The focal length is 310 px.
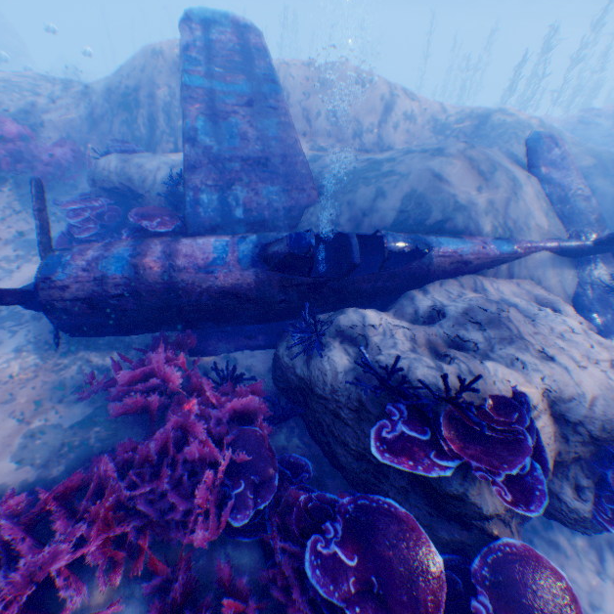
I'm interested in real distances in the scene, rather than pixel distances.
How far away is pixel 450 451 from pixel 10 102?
14555 millimetres

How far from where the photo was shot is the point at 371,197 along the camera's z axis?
5826 mm

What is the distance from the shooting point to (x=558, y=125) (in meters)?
19.2

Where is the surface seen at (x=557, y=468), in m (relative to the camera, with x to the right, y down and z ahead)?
(2.67, 1.72, 3.30)

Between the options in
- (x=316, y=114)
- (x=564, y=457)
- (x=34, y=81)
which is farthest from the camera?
(x=34, y=81)

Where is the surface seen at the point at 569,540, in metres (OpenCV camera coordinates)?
(3.34, 2.97, 3.94)

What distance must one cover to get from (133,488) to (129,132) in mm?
9573

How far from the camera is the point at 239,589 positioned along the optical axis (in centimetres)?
289

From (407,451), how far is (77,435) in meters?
3.93

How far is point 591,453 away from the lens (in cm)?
329

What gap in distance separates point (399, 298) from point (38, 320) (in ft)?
19.8

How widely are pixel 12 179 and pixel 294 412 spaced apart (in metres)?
9.78

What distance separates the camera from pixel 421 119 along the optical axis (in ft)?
29.9

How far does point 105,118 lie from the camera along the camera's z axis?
366 inches

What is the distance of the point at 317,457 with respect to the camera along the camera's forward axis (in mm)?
4201

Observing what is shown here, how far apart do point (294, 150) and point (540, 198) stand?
4.82 meters

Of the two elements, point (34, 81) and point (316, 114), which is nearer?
point (316, 114)

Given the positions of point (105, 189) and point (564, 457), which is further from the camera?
point (105, 189)

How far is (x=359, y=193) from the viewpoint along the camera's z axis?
5.95 m

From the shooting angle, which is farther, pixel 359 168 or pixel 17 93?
pixel 17 93

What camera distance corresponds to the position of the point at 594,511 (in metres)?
3.24

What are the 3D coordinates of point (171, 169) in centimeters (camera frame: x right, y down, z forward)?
(-288, -293, 671)

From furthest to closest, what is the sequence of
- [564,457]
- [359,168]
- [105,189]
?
[105,189] > [359,168] > [564,457]
